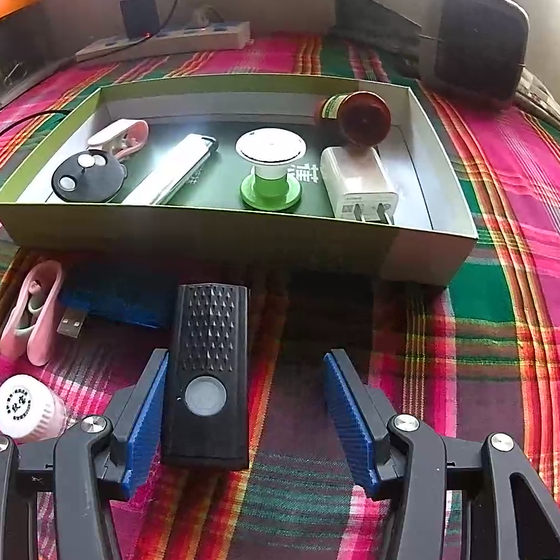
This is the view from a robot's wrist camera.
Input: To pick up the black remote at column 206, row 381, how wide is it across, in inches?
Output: 1.0 inches
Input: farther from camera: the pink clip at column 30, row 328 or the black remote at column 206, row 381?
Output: The pink clip
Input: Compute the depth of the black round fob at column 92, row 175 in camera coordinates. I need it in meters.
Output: 0.179 meters
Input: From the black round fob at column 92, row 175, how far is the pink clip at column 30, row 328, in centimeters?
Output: 9.6 centimeters
